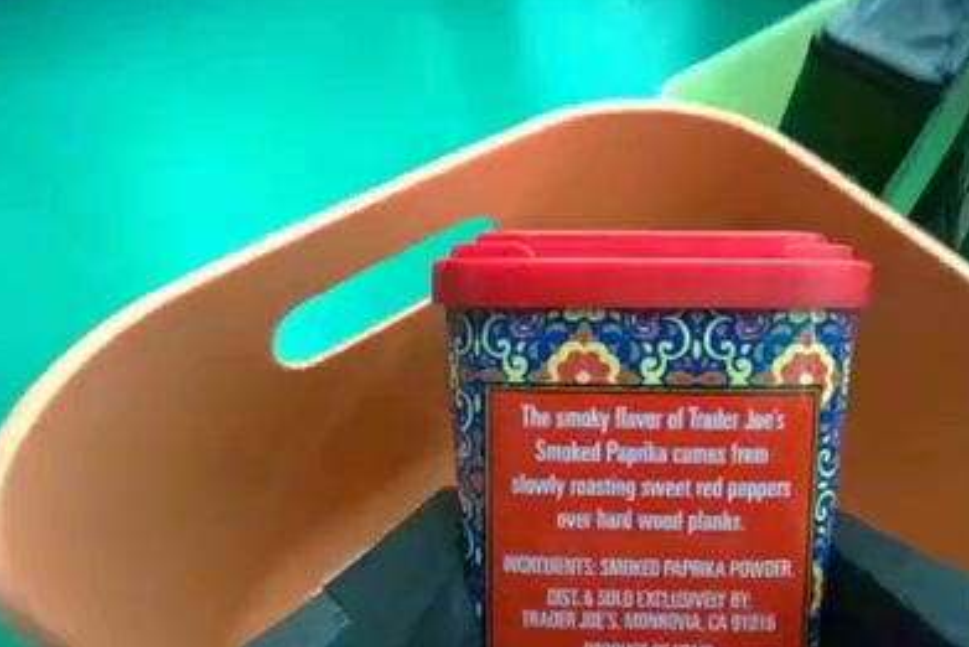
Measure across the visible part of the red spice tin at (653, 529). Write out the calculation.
Actual size: about 3.6 cm
Opposite edges: (467, 529), (831, 529)
Size in the image = 831 - 467 = 364 px
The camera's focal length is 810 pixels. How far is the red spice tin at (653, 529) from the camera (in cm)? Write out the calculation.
Distance = focal length * actual size / size in the image = 810 * 3.6 / 364 = 8.0 cm
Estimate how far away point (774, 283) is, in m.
0.074
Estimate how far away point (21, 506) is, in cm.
9.7
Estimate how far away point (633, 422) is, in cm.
7.7
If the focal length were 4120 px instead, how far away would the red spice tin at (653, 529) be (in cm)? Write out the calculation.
Distance = focal length * actual size / size in the image = 4120 * 3.6 / 364 = 40.7 cm
